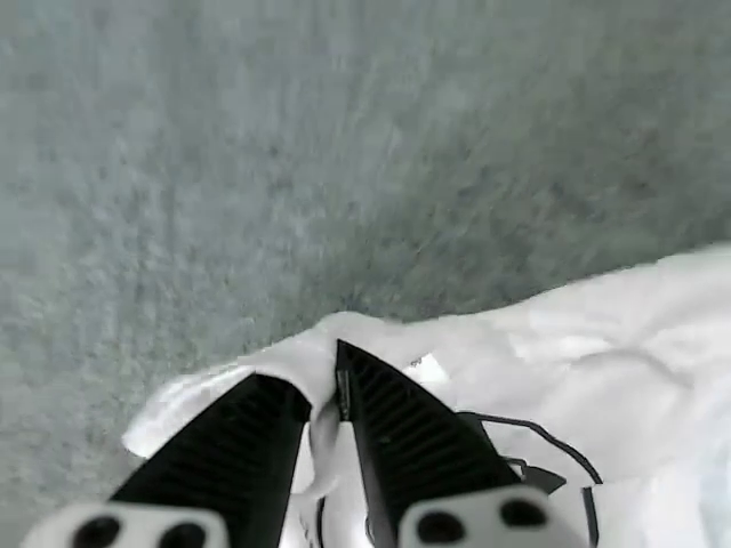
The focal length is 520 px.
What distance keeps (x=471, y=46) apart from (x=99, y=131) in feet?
0.48

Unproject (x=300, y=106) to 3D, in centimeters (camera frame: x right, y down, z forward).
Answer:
(-2.0, -6.3, 20.3)

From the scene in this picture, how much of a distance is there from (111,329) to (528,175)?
184 mm

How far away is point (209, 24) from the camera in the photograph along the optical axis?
0.639 ft

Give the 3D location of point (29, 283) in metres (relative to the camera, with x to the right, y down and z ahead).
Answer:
(-0.132, 0.007, 0.214)

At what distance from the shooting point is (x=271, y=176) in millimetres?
208

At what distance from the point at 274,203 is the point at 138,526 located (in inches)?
5.98

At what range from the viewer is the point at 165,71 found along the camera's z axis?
19.8 centimetres

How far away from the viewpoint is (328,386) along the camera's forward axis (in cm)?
12.3

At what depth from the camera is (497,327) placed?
21.1cm

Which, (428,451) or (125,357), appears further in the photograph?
(125,357)

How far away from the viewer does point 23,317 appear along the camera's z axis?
217 millimetres

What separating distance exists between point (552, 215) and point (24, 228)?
0.703 ft

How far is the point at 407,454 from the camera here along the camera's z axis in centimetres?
9.1

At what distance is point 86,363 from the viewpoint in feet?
0.73

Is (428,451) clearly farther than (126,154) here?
No

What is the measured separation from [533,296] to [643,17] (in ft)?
0.38

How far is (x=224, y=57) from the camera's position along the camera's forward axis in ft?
0.65

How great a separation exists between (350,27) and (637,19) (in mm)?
111

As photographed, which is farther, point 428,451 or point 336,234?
point 336,234

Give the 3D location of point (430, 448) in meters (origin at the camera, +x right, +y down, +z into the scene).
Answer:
(0.014, 0.032, 0.092)
